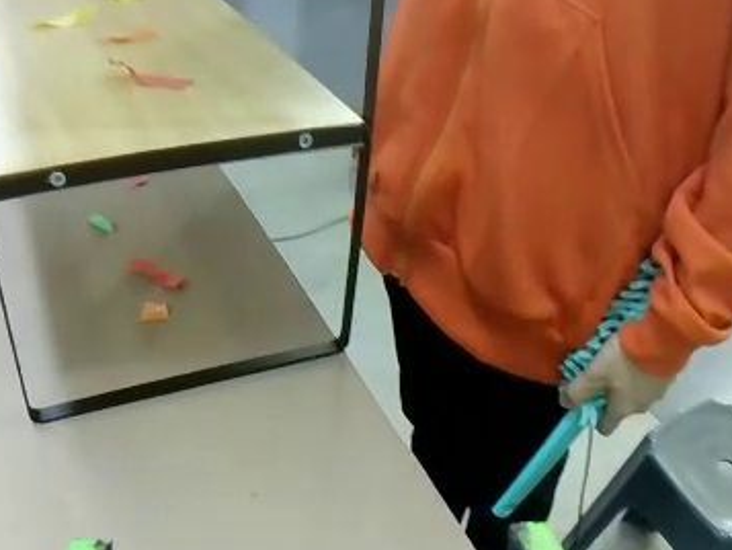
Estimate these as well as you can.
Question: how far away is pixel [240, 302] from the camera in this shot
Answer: around 50.1 centimeters

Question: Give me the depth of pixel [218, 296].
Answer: around 50.6 centimeters

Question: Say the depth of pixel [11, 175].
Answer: around 32.1 centimeters

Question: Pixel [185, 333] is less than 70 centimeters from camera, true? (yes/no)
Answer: yes

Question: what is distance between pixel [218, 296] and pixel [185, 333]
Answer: around 4.3 centimeters

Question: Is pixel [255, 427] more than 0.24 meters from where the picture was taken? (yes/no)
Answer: yes

